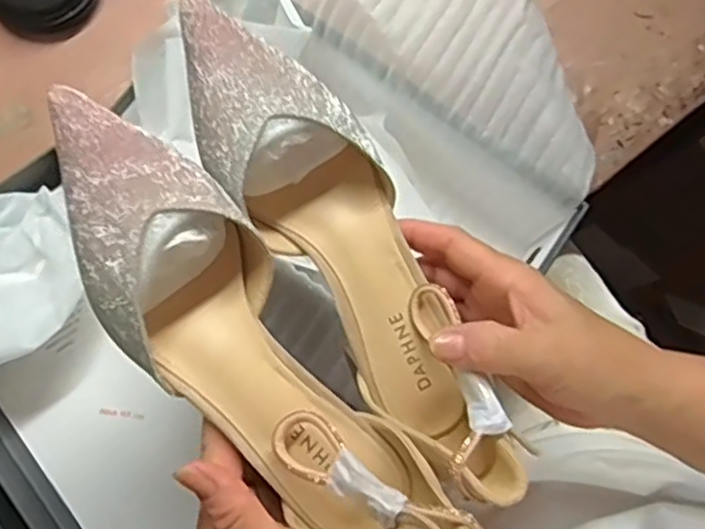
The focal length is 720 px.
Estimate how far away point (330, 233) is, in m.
0.309
